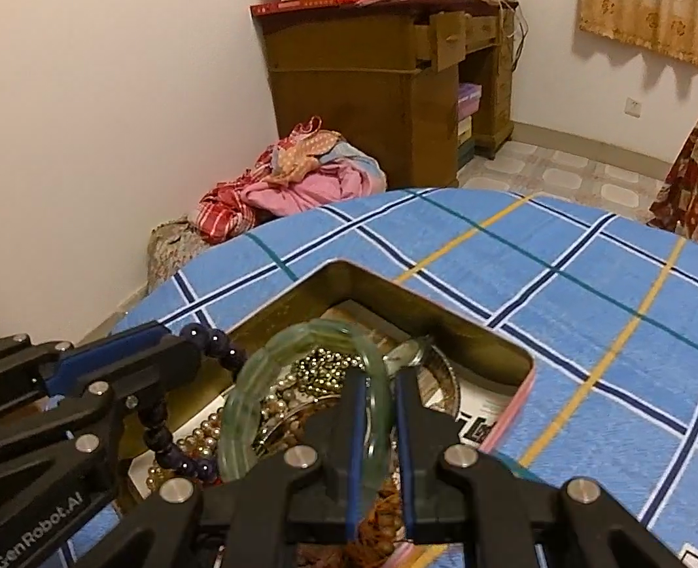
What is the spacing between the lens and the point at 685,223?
833mm

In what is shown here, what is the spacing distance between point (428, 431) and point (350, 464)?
21 mm

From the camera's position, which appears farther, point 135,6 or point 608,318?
point 135,6

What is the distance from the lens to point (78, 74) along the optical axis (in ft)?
2.451

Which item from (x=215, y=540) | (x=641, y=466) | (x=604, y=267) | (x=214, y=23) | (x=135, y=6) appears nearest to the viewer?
(x=215, y=540)

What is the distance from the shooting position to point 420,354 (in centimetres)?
21.9

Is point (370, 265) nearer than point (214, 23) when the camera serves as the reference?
Yes

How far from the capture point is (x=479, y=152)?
1.878m

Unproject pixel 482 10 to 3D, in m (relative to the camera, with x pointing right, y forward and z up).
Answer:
(0.493, 1.212, 1.047)

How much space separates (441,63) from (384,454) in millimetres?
1131

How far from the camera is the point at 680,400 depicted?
0.179 metres

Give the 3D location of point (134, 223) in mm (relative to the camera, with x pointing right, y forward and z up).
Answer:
(-643, 1069, 175)

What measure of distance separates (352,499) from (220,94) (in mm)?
1330

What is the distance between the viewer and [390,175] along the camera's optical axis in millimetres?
1257

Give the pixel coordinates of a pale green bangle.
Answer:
(250,399)

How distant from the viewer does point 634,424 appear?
180mm

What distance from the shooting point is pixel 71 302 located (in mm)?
963

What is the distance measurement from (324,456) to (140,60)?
1.181m
